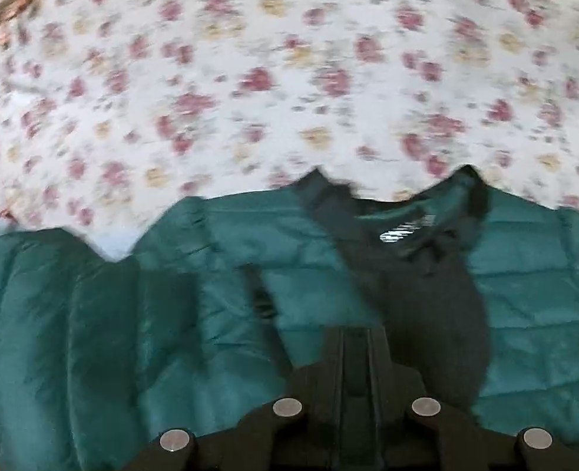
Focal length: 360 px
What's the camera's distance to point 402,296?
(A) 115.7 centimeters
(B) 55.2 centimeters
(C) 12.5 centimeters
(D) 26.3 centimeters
D
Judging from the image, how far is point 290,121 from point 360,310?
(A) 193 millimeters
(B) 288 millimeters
A
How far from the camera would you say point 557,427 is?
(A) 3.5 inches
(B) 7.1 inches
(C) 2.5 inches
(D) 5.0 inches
B
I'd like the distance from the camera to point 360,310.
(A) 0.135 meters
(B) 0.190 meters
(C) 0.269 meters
C
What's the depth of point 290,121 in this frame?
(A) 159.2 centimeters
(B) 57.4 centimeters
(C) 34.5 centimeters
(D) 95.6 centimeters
C
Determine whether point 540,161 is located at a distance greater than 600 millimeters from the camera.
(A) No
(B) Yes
A
